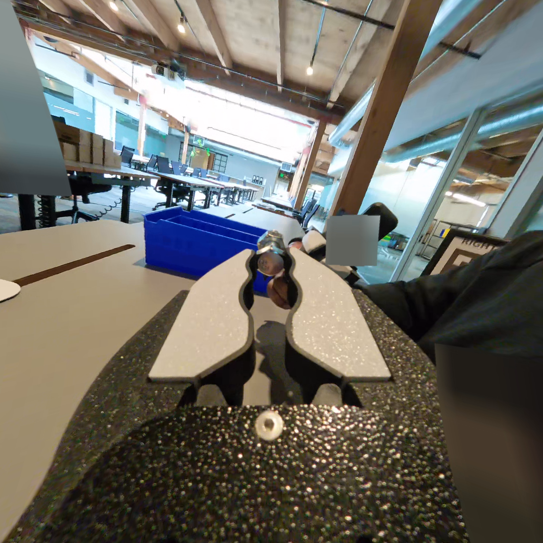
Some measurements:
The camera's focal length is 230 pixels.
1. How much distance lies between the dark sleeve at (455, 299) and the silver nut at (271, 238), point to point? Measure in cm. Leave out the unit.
43.1
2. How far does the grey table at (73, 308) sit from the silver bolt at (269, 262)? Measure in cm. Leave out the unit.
31.0
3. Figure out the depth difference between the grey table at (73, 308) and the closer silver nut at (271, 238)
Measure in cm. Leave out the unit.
15.4
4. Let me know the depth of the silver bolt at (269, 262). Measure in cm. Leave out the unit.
13.0
